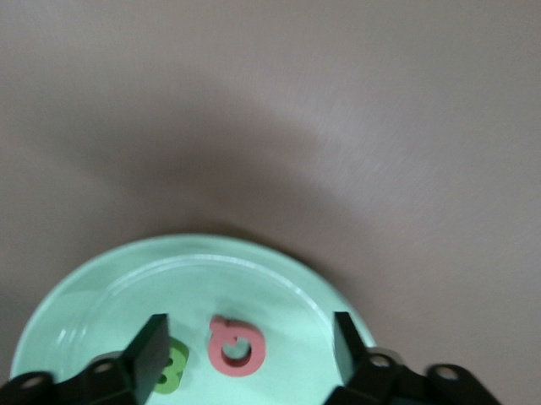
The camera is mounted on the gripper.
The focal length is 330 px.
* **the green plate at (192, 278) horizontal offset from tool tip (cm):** 3.3 to the left
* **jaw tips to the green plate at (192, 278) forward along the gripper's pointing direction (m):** 0.018
